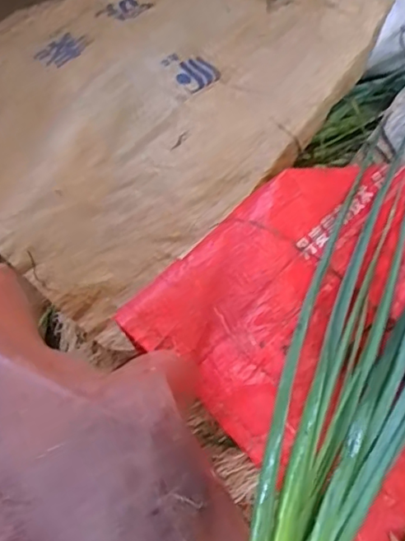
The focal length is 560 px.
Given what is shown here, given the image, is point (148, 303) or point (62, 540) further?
point (148, 303)

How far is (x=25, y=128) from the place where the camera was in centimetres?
66.3

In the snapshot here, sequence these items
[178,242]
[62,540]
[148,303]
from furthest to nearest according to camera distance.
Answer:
[178,242]
[148,303]
[62,540]

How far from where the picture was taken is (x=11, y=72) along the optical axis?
0.702 metres

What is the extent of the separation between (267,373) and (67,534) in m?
0.232

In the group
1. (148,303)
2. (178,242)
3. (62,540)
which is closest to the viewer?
(62,540)

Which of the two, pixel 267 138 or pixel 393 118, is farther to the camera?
pixel 393 118

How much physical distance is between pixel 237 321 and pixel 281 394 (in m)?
0.121

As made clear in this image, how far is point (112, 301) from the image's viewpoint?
2.014 ft

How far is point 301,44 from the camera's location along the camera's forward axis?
680 millimetres

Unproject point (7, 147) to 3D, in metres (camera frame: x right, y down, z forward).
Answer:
(-0.240, -0.151, 0.675)

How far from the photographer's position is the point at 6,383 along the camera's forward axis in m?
0.365

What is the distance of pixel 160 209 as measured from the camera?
0.613 metres

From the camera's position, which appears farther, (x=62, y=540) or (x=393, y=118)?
(x=393, y=118)

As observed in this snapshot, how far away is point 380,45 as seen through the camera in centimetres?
79.6

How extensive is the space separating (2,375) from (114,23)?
0.518m

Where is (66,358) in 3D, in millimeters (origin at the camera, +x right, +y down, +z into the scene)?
(-136, 88, 550)

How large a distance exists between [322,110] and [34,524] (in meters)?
0.500

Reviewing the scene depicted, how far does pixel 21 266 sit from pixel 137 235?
0.434 ft

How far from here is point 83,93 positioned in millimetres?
636

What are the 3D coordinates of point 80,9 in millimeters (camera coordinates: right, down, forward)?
(-166, -353, 752)

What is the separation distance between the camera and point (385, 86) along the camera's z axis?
0.746 meters

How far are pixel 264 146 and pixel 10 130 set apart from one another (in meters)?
0.315
